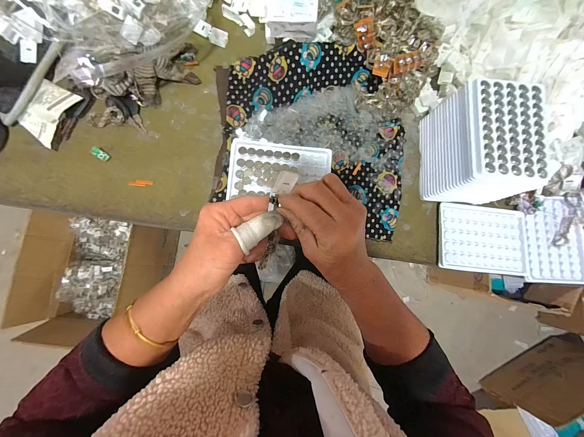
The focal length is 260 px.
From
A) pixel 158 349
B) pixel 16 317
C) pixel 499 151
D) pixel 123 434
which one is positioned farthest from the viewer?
pixel 16 317

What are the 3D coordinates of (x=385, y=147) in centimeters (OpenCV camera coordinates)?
(14.0, -10.7, 38.7)

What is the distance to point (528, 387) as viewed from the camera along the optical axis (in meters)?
0.94

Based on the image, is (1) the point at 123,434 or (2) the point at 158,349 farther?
(2) the point at 158,349

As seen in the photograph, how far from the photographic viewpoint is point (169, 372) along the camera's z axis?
0.22 metres

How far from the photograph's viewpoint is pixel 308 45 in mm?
355

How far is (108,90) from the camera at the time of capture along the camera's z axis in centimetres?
34.8

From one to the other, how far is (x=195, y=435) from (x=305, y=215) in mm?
200

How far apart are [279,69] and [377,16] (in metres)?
0.14

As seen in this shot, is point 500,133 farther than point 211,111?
No

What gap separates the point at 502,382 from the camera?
3.253ft

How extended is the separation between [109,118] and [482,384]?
4.710 ft

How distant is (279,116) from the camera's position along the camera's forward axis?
379mm

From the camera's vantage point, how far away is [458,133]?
1.084 ft

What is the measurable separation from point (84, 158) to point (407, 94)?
1.529ft

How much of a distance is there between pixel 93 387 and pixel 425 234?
0.43m

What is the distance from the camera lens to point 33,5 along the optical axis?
341mm

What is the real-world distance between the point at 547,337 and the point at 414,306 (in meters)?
0.55

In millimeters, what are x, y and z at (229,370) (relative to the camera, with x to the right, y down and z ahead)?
(-60, 148, 249)

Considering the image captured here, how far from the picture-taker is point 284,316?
1.335ft

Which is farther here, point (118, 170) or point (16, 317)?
point (16, 317)

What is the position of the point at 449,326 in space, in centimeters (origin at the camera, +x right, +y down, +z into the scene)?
(64.3, 44.2, 105.6)

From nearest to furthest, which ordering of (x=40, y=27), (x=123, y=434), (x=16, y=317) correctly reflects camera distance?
(x=123, y=434) → (x=40, y=27) → (x=16, y=317)
